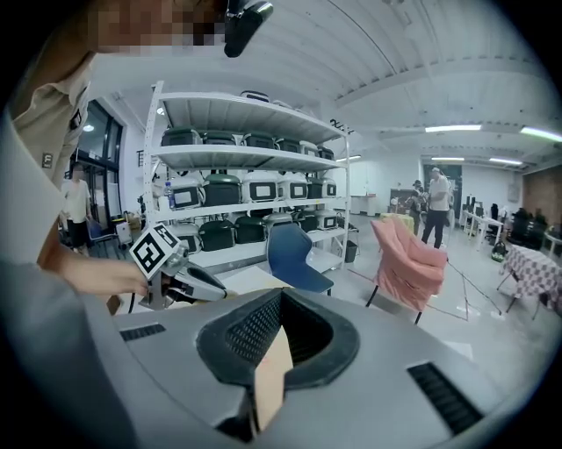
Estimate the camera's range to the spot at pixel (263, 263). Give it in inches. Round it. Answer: 70 inches.
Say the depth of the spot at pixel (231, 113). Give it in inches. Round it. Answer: 36 inches.
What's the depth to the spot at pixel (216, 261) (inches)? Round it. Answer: 36 inches.
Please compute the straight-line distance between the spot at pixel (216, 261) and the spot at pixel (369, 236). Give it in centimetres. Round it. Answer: 341 centimetres.
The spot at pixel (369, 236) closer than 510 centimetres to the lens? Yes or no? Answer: Yes.
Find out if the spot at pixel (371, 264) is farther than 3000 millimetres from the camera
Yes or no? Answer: No.
